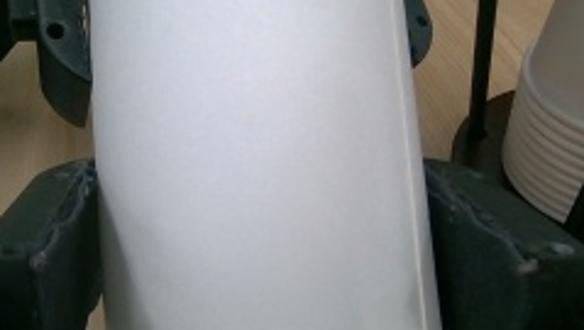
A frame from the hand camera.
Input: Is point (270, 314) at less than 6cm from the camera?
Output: No.
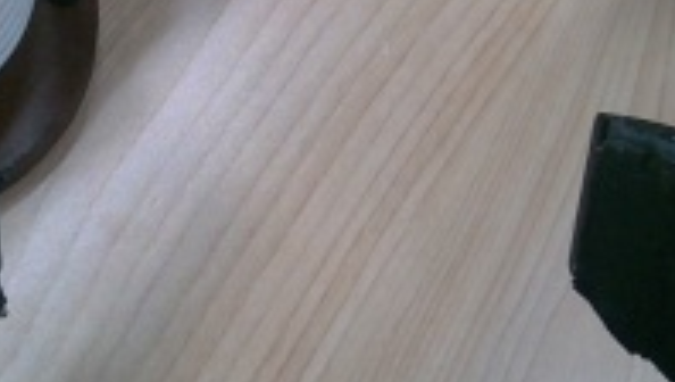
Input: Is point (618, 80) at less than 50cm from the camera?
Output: Yes.
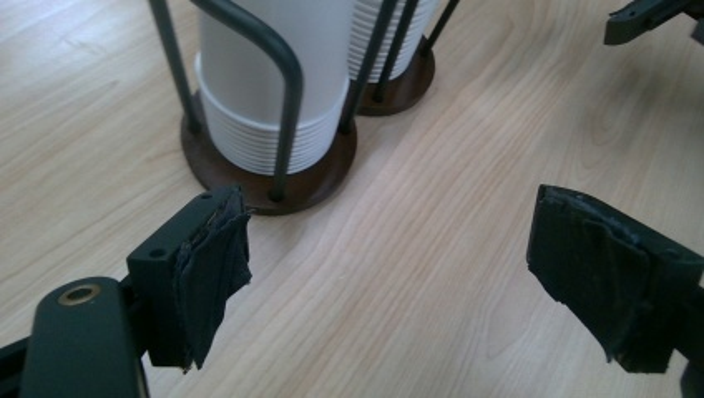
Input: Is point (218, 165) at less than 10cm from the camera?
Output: No.
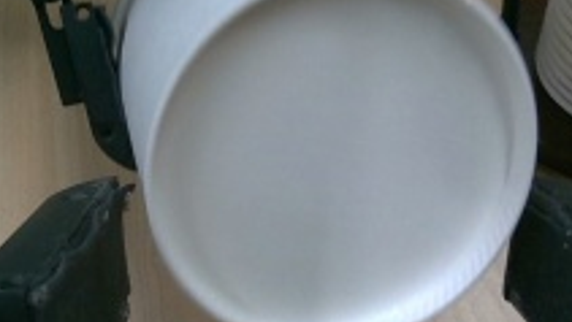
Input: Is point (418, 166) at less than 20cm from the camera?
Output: Yes.
